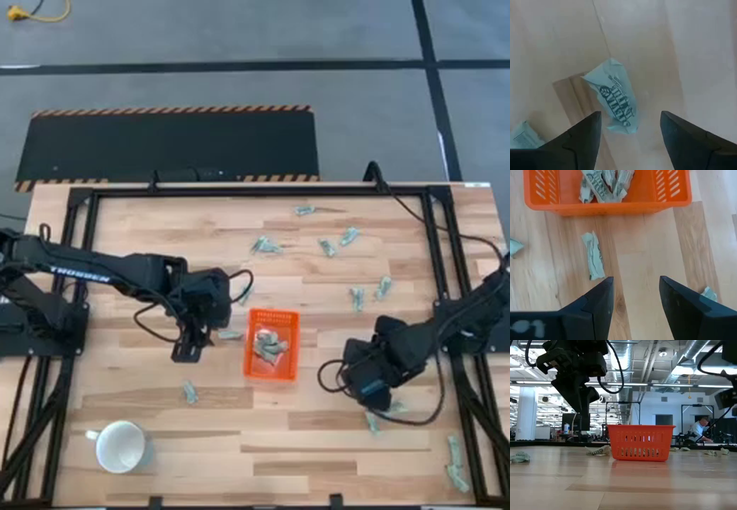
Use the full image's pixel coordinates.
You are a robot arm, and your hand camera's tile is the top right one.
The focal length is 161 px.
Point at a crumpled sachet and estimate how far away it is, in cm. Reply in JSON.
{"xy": [615, 98], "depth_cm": 10.7}
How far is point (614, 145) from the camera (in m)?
0.129
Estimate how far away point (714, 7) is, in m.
0.105
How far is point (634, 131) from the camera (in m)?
0.118
